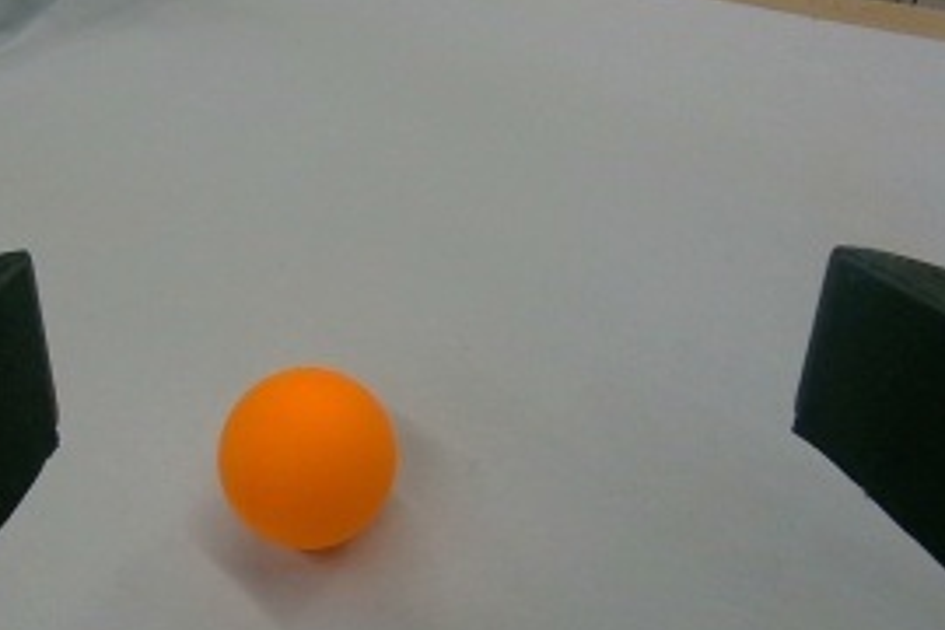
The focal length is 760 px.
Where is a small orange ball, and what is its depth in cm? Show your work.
Location: (309, 456)
Edge pixels: (308, 369), (308, 551)
Size in pixels = 551 - 369 = 182 px
Physical size ~ 3.9 cm
Distance = focal length * physical size / size in pixels = 760 * 3.9 / 182 = 16.3 cm
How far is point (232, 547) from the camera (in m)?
0.178
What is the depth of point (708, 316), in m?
0.225
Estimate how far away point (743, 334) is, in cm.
21.9
